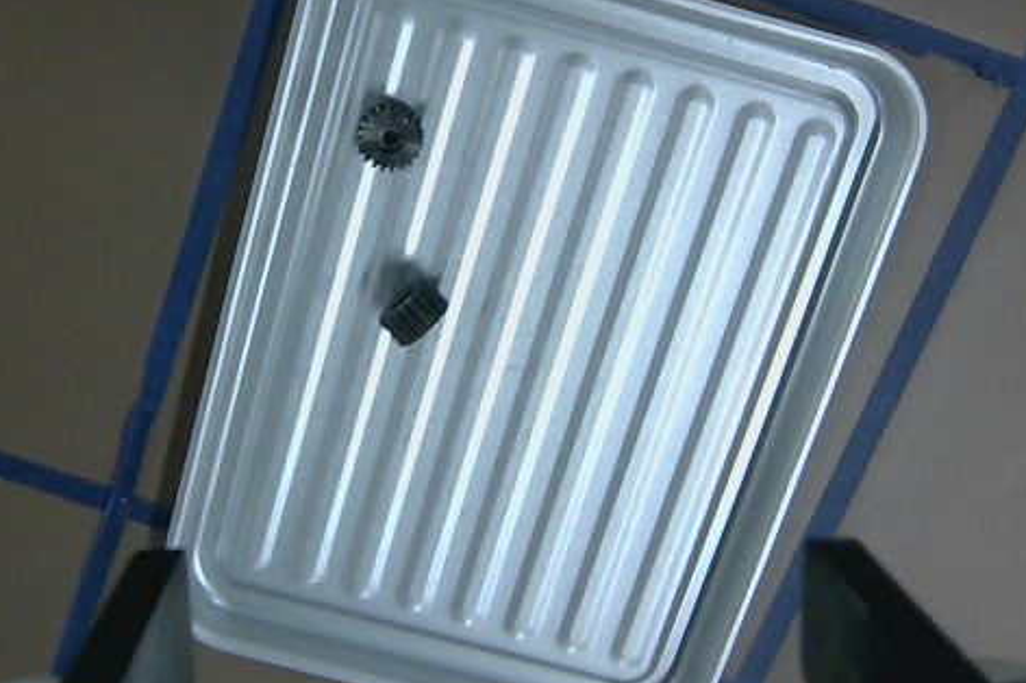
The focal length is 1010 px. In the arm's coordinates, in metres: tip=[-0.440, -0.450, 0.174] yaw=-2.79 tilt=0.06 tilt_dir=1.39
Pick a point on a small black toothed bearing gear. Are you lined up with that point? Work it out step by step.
Small black toothed bearing gear: pixel (418, 309)
Where the gripper would land: (467, 288)
Gap right in the picture ≈ -0.017 m
Gap up in the picture ≈ -0.005 m
Picture right, in the arm's axes = (cos(yaw), sin(yaw)) = (cos(-2.79), sin(-2.79)) = (-0.939, -0.344)
Picture up, in the arm's axes = (-sin(yaw), cos(yaw)) = (0.344, -0.939)
Move = gap right · picture right + gap up · picture up = -0.017 · (-0.939, -0.344) + (-0.005) · (0.344, -0.939) = (0.014, 0.011) m
New position = tip + move = (-0.440, -0.450) + (0.014, 0.011) = (-0.426, -0.439) m
Distance to move = √(0.014² + 0.011²) = 0.018 m
Lined up (within 0.02 m)? 0.018 < 0.02, so yes
